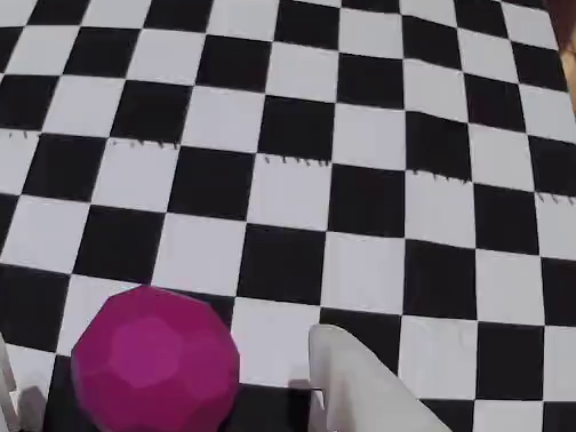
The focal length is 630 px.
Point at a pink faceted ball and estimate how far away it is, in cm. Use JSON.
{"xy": [156, 360], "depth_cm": 10.8}
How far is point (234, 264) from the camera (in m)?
0.150
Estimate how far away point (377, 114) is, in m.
0.170
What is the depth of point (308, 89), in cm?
17.3
